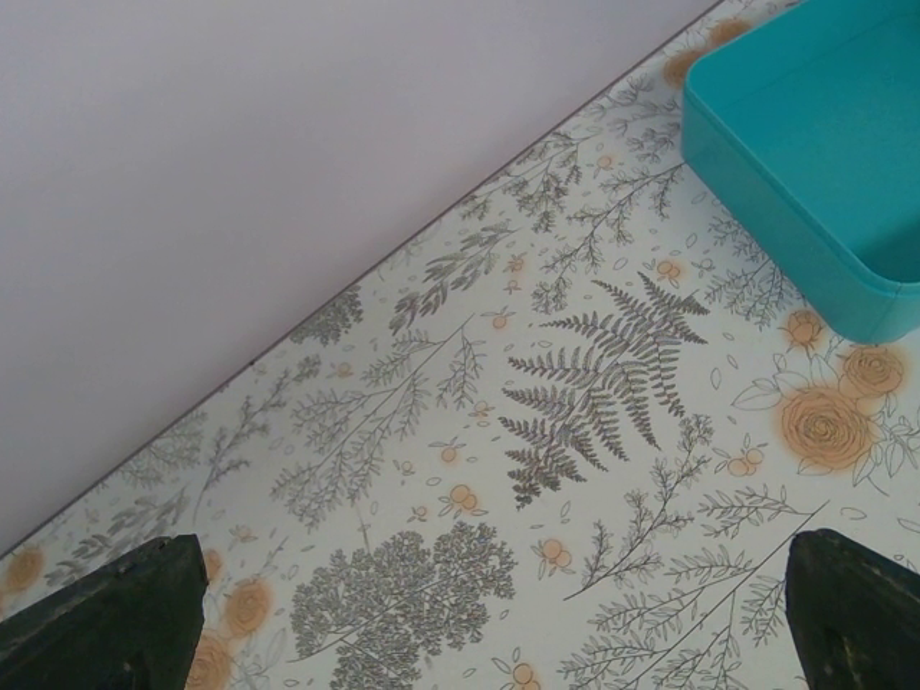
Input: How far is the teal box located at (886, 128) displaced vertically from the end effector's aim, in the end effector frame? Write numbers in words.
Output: up by three centimetres
